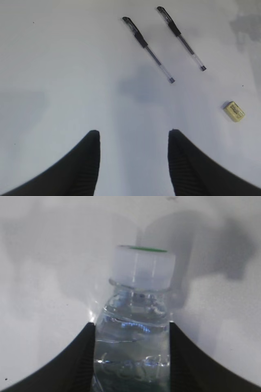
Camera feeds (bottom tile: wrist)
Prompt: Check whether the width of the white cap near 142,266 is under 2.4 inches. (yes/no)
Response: Yes

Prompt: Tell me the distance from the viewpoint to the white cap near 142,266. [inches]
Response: 5.2

